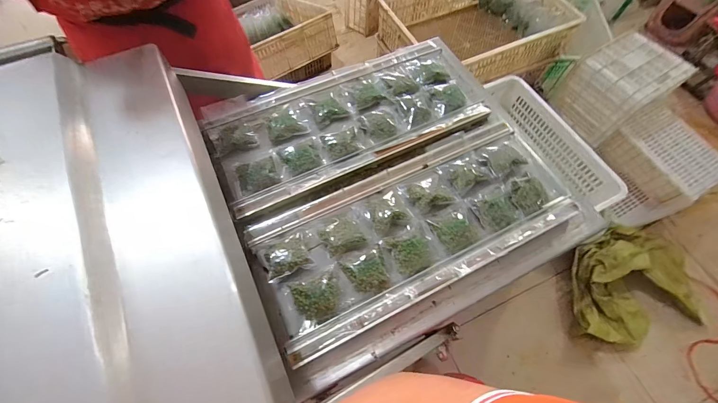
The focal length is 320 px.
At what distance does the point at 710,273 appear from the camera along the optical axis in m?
1.427

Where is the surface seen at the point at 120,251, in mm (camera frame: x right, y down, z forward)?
(-297, 63, 392)

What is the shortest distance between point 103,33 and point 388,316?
866 mm

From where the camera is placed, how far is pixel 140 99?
0.505m

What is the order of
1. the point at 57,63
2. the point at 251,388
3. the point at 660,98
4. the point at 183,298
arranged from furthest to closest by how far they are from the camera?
the point at 660,98, the point at 57,63, the point at 183,298, the point at 251,388

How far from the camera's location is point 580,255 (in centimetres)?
134.3

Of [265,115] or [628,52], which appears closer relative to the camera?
[265,115]

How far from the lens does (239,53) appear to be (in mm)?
862

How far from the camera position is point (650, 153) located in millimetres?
1317

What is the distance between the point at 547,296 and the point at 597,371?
315 millimetres

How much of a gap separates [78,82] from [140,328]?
422 millimetres

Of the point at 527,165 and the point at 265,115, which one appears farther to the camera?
the point at 265,115

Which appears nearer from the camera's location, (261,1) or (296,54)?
(296,54)

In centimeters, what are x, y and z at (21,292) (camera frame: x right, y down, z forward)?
(-36.5, 9.9, 34.1)

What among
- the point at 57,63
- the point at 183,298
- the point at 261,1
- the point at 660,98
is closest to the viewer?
the point at 183,298

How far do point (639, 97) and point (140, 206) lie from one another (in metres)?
1.607

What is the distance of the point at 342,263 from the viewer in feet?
1.823

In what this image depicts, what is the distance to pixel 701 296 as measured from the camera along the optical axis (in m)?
1.382

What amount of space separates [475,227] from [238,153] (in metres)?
0.507

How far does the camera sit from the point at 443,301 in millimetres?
573

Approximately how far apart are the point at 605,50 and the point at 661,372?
54.20 inches

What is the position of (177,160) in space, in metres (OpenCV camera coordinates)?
(-0.265, -0.060, 0.459)

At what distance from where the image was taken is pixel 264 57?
139.0cm
